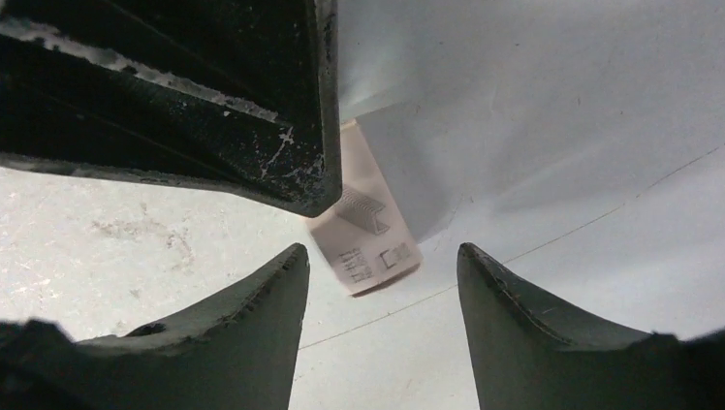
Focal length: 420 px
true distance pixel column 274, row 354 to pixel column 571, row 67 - 136 millimetres
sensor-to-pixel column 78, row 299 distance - 159 millimetres
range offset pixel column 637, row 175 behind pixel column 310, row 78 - 83 millimetres
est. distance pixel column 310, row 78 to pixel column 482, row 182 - 97 millimetres
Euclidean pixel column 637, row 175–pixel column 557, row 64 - 60 millimetres
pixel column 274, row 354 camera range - 106 millimetres
